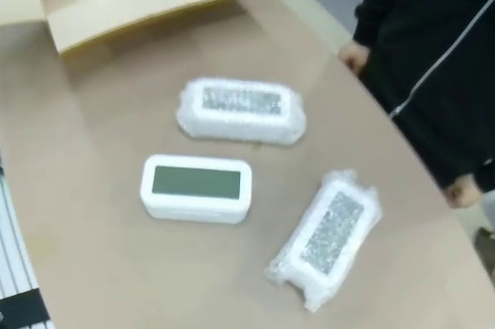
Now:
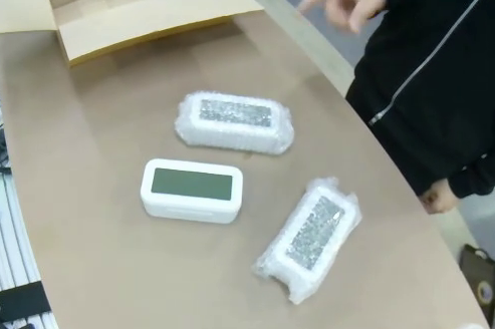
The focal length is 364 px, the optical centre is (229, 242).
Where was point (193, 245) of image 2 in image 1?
[200, 248]
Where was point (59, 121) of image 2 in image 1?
[53, 118]
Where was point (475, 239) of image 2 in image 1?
[490, 222]
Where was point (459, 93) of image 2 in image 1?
[482, 77]
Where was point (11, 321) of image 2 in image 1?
out of view
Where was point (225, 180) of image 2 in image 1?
[232, 176]
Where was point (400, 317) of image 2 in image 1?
[422, 319]
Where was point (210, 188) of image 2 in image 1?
[216, 186]
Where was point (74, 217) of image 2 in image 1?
[72, 221]
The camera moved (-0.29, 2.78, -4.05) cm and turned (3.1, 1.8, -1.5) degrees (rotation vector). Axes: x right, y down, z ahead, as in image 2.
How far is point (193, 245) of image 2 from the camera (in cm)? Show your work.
In image 1: (200, 248)
Lens distortion: small
With the camera's turn undone = (200, 248) rotated by (-3.1, -1.8, 1.5) degrees = (188, 267)
Shift in y = 267 - 245 = 22 px
Pixels from centre = 267 - 242 = 25 px
Depth = (focal length * move down - pixels from centre * move ahead) / shift = (364 * 2.78 - 25 * (-4.05)) / 22 = (1011.92 - (-101.25)) / 22 = 1113.17 / 22 = 50.6 cm
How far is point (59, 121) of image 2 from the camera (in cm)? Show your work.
In image 1: (53, 118)
Lens distortion: too large to triangulate
Depth by eye ~ 55.3 cm
